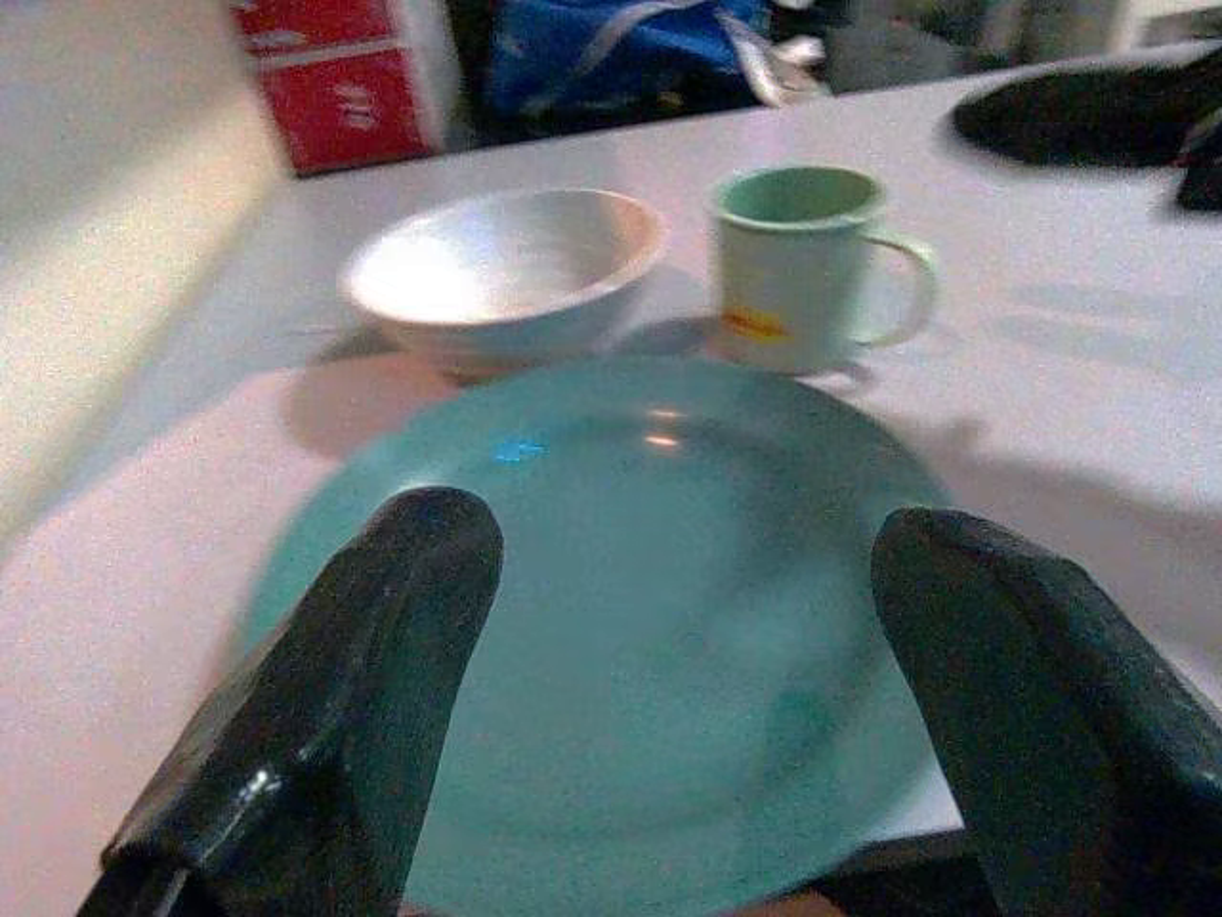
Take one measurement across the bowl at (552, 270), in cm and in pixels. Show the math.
Actual size ≈ 13.9 cm
Edges: (364, 315), (664, 244)
Size in pixels = √((664 − 364)² + (315 − 244)²) = 308 px
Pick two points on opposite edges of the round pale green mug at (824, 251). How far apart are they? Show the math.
Actual size ≈ 9.6 cm
Edges: (822, 167), (828, 368)
Size in pixels = √((828 − 822)² + (368 − 167)²) = 201 px
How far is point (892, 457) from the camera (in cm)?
27.5
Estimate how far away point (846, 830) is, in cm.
18.0
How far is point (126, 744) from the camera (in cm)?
25.1
